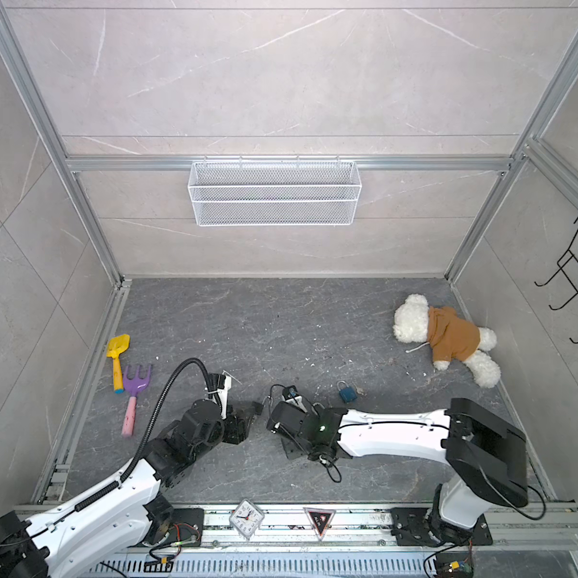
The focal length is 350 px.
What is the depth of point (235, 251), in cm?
118.1
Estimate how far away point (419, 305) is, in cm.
103.6
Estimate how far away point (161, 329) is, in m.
1.095
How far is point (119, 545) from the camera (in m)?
0.591
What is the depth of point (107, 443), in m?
0.866
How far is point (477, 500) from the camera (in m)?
0.538
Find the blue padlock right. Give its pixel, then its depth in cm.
(348, 394), 94.4 cm
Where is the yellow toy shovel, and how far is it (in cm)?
(118, 345), 103.3 cm
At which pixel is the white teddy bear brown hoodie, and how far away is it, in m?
(450, 336), 0.978 m
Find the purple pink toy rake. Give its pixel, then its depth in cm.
(138, 384), 95.7 cm
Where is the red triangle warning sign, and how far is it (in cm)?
(320, 518), 75.3 cm
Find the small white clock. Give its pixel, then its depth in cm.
(247, 518), 74.6 cm
